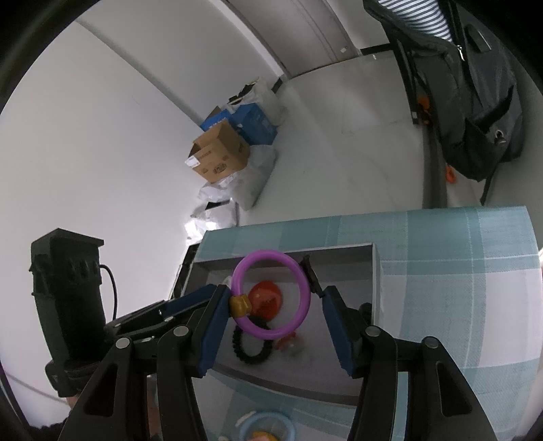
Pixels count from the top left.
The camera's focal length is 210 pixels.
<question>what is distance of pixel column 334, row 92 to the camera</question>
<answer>approximately 1215 mm</answer>
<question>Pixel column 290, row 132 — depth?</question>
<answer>approximately 1209 mm</answer>
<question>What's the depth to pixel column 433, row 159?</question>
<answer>approximately 563 mm</answer>
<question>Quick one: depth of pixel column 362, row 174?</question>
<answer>approximately 752 mm</answer>
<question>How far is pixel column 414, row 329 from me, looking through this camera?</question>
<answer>approximately 122 mm</answer>
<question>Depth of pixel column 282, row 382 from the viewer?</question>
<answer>approximately 156 mm</answer>
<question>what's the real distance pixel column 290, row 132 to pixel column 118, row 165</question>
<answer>approximately 1007 mm</answer>
